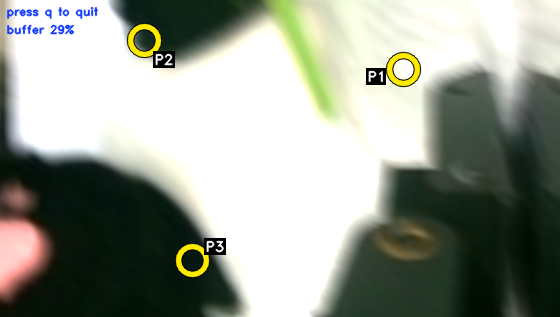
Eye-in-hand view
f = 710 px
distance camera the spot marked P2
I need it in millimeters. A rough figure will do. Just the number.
159
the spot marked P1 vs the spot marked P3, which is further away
spot marked P3
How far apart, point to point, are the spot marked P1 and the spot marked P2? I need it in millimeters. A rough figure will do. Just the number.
69
